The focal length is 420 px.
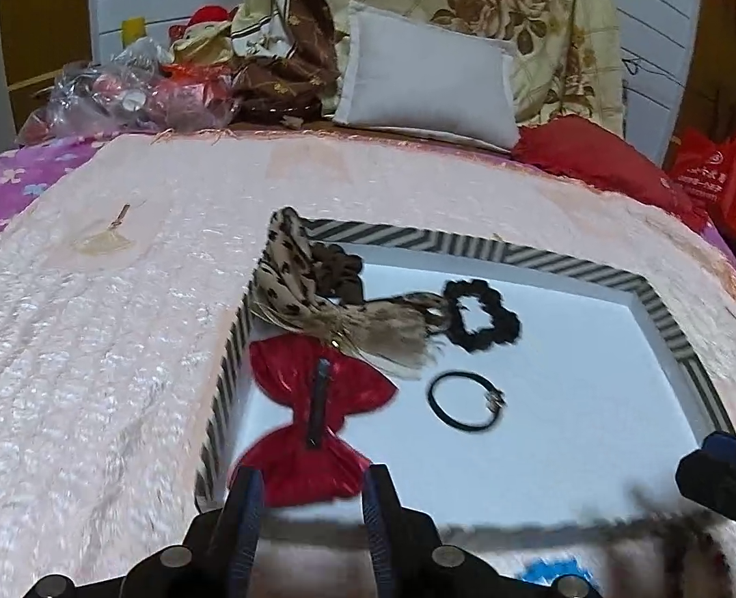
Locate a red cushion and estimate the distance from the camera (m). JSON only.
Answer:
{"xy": [602, 161], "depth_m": 0.668}

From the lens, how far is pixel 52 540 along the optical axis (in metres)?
0.130

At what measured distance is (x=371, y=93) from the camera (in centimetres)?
82.5

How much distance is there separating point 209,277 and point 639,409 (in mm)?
333

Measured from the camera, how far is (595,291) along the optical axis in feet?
1.118

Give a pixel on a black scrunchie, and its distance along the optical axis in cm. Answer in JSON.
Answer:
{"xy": [482, 318], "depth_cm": 29.4}

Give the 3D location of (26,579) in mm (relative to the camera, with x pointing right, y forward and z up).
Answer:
(-154, 109, -122)

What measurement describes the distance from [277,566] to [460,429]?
4.74 inches

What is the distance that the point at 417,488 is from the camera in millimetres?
187

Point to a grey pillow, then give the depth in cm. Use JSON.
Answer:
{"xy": [431, 79], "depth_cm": 83.0}

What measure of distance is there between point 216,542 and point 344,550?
0.104 metres

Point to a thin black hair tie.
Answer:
(465, 400)

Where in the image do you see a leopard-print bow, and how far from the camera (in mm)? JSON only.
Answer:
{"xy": [315, 294], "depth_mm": 251}

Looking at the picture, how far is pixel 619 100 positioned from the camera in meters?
0.861

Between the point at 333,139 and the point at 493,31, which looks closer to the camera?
the point at 333,139

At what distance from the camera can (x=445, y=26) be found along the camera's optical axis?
89.4cm

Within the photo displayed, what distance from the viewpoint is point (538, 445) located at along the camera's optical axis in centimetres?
21.6

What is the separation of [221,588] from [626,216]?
2.225ft

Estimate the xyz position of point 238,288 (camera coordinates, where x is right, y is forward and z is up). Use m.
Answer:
(-0.093, 0.294, 0.009)

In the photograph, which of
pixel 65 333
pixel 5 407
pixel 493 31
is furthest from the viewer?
pixel 493 31

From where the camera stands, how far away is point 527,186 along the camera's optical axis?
556 millimetres

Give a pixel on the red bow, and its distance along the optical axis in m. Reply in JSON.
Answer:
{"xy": [311, 417], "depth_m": 0.191}

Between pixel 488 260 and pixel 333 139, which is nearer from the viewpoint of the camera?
pixel 488 260
